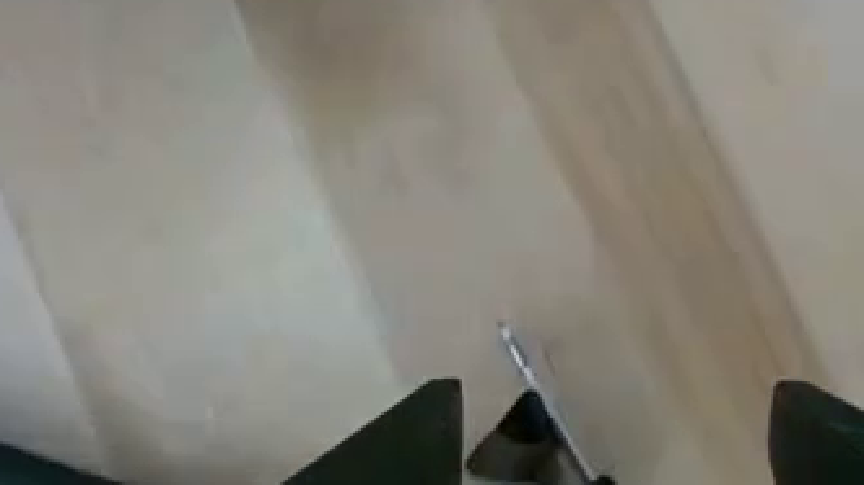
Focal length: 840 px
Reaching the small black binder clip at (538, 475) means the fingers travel 11 mm to the left, 29 mm down and 29 mm forward.
